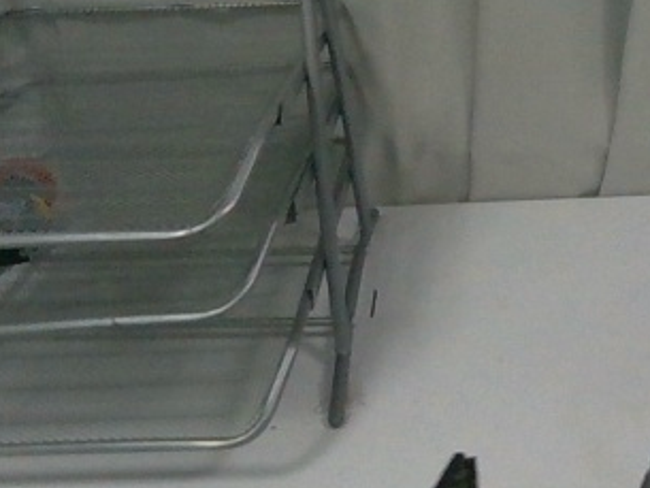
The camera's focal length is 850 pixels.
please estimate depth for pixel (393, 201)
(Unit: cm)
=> 76 centimetres.
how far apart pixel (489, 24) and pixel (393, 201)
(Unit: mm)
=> 183 millimetres.
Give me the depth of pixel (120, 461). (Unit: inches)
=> 20 inches.
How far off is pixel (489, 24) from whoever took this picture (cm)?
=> 66 centimetres.
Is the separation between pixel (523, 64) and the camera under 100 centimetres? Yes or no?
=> Yes.
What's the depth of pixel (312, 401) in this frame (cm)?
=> 54 centimetres.
